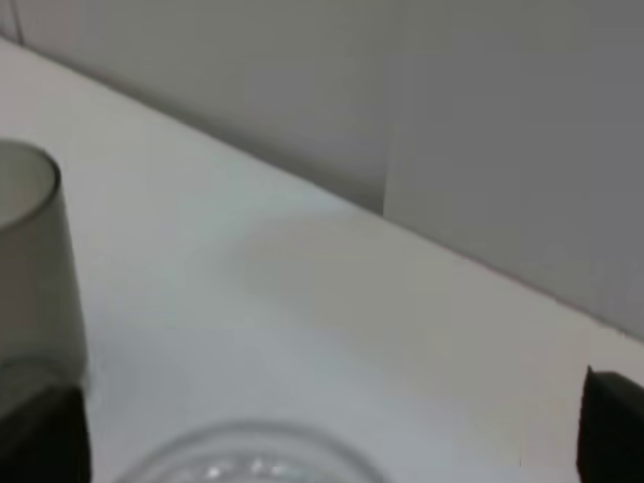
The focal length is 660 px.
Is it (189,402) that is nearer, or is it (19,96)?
(189,402)

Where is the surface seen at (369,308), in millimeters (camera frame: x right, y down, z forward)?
(27, 38, 369)

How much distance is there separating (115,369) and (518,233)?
9.55 inches

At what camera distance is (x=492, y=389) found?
0.332 metres

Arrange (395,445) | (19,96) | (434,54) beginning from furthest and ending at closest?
1. (19,96)
2. (434,54)
3. (395,445)

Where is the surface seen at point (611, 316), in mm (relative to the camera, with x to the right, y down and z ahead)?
(165, 43, 379)

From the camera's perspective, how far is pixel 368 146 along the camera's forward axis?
1.496 feet

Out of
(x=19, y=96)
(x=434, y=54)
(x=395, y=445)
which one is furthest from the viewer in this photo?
(x=19, y=96)

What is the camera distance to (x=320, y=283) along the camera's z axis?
382 mm

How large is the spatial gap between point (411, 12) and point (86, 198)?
0.775 feet

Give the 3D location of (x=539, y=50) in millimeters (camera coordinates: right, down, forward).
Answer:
(113, -99, 345)

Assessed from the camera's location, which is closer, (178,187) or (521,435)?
(521,435)

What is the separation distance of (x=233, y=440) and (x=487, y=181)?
0.711 ft

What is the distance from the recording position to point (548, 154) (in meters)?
0.368

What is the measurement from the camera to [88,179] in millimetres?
451

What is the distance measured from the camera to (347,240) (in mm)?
415

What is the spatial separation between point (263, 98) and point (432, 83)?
0.515 ft

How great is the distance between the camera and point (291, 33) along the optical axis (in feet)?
1.512

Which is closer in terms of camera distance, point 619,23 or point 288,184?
point 619,23

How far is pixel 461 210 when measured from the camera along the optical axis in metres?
0.423

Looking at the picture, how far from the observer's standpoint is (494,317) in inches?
14.79

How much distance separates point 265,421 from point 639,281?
0.705 ft

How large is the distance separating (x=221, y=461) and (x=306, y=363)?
0.068 meters
